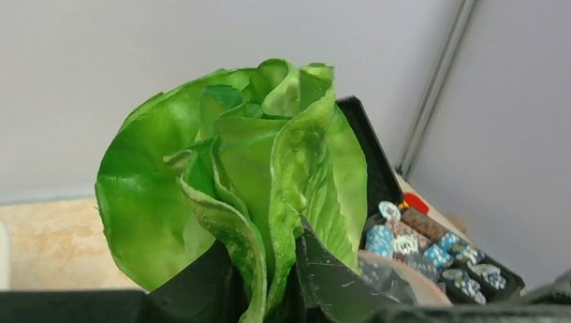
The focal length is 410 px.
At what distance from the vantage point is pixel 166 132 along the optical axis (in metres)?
0.158

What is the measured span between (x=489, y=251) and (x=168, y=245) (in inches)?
31.06

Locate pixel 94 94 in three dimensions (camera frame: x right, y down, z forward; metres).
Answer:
(-0.287, -0.101, 0.596)

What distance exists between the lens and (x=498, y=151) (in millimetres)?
758

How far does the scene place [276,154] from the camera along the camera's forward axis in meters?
0.103

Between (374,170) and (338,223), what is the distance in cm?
57.9

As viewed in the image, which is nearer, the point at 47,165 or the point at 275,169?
the point at 275,169

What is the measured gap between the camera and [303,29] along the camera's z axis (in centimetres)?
68.0

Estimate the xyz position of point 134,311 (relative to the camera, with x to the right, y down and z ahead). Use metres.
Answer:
(-0.015, 0.015, 0.038)

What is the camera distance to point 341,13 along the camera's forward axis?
69.3 cm

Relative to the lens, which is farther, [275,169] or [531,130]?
[531,130]

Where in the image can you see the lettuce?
[241, 163]

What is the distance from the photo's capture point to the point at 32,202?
63.7cm

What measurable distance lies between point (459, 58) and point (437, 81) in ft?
0.193

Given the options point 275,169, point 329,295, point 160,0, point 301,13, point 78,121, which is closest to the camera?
point 329,295

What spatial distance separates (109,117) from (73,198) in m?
0.156

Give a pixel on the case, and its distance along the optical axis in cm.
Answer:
(428,247), 60.5 cm

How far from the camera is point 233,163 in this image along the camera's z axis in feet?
0.353

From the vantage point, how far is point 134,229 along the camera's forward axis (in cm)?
15.5
